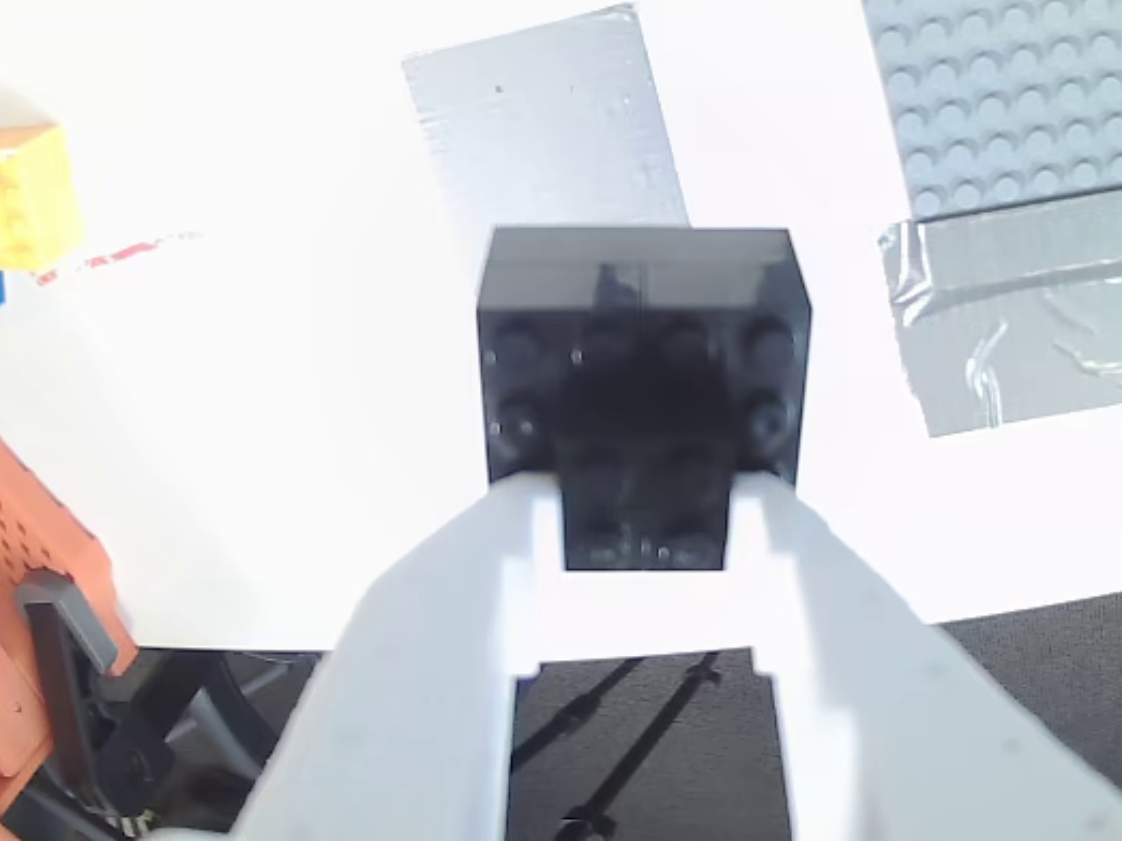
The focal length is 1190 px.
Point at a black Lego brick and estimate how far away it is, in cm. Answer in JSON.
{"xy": [642, 374], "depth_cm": 11.4}
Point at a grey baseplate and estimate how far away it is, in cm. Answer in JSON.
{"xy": [1050, 5], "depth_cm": 20.0}
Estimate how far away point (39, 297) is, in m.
0.30
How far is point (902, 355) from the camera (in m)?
0.24
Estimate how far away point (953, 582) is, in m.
0.26
